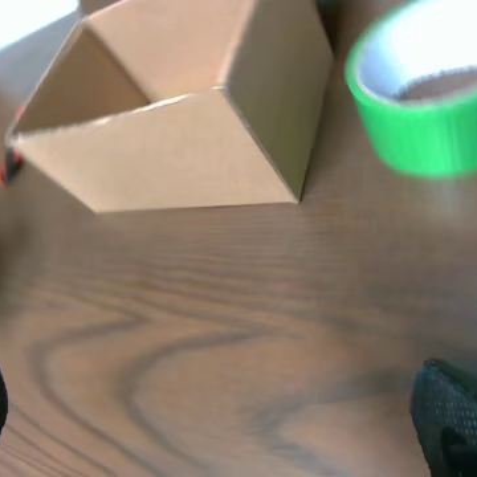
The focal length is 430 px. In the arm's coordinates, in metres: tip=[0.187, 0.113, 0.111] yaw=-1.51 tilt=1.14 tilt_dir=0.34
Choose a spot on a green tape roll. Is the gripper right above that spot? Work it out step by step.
Green tape roll: at (445, 137)
Where the gripper would land: (358, 468)
Gap right in the picture ≈ 0.077 m
Gap up in the picture ≈ 0.130 m
Picture right, in the arm's axes = (cos(yaw), sin(yaw)) = (cos(-1.51), sin(-1.51)) = (0.061, -0.998)
Picture up, in the arm's axes = (-sin(yaw), cos(yaw)) = (0.998, 0.061)
Move = gap right · picture right + gap up · picture up = 0.077 · (0.061, -0.998) + 0.130 · (0.998, 0.061) = (0.134, -0.069) m
Goal = tip + move = (0.187, 0.113) + (0.134, -0.069) = (0.321, 0.044) m
Length of the move = √(0.134² + (-0.069)²) = 0.151 m
Lined up (within 0.02 m)? 0.151 ≥ 0.02, so no
